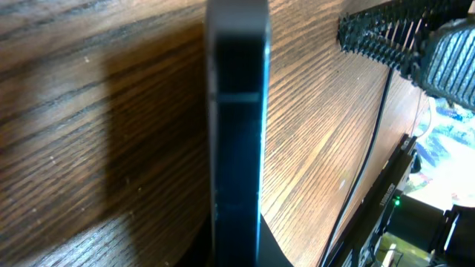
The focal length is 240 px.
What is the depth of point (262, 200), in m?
0.154
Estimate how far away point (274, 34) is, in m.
0.116
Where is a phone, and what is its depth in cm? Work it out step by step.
Position in the image: (239, 133)
Endpoints: (208, 133), (264, 133)
Size in pixels = 264 − 208 = 56 px
Actual size ≈ 1.1 cm
Depth = focal length × actual size / size in pixels = 240 × 1.1 / 56 = 4.7 cm
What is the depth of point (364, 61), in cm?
20.6
